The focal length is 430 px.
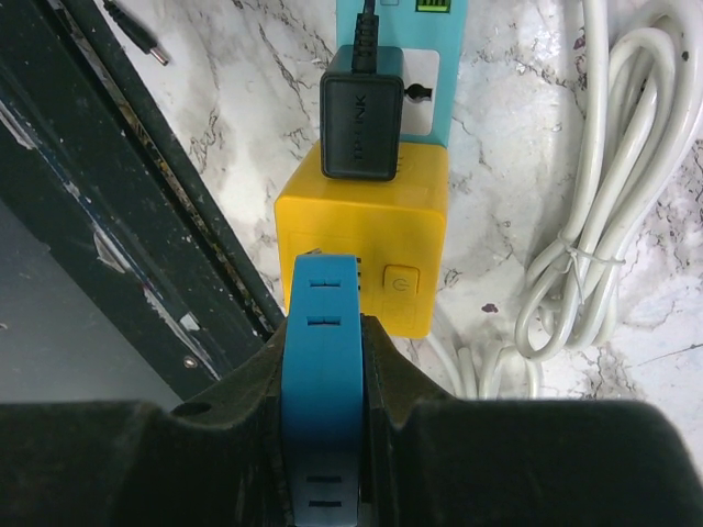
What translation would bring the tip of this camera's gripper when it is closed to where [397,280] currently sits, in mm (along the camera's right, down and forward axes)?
(21, -15, 4)

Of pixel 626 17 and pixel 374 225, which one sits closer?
pixel 374 225

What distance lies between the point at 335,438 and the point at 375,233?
0.078 metres

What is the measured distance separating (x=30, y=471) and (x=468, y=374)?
0.959 feet

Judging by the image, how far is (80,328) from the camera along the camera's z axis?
14.56 inches

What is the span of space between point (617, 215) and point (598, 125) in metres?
0.040

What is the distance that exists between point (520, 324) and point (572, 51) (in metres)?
0.142

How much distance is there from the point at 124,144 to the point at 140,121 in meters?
0.019

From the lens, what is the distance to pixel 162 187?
27.3cm

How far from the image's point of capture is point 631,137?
160mm

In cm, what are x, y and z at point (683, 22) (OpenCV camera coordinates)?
(10.4, -7.7, 13.5)

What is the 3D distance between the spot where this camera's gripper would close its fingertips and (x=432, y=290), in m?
0.036

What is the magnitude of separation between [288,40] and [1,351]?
1.411 ft

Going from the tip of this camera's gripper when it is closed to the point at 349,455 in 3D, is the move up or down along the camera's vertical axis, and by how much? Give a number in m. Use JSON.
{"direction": "down", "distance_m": 0.017}

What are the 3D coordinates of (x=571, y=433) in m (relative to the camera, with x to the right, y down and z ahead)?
(0.016, 0.012, 0.032)

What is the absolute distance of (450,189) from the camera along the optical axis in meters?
0.229

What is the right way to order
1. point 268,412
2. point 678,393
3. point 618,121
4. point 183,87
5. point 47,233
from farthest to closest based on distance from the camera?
point 47,233 → point 678,393 → point 183,87 → point 618,121 → point 268,412

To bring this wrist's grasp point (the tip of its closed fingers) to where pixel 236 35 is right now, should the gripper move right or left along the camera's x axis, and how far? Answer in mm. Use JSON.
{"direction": "left", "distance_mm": 51}

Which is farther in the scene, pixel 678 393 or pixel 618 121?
pixel 678 393

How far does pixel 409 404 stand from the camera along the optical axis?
0.240ft

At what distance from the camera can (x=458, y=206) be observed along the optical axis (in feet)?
0.767

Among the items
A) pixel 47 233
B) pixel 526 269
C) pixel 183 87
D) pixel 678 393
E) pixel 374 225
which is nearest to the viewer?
pixel 374 225

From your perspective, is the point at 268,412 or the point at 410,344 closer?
the point at 268,412

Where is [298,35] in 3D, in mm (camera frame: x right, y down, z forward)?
(-26, -108, 199)

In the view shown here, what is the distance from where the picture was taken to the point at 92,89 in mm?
239

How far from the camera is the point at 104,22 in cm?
21.7

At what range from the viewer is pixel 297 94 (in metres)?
0.216
